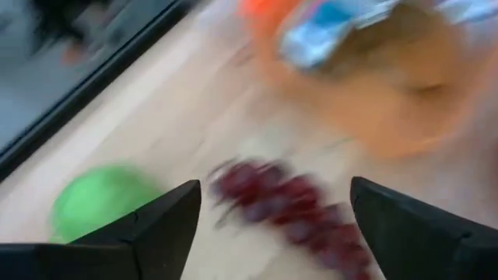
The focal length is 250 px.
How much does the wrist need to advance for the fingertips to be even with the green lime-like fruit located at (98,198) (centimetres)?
7.3 centimetres
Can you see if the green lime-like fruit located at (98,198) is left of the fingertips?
yes
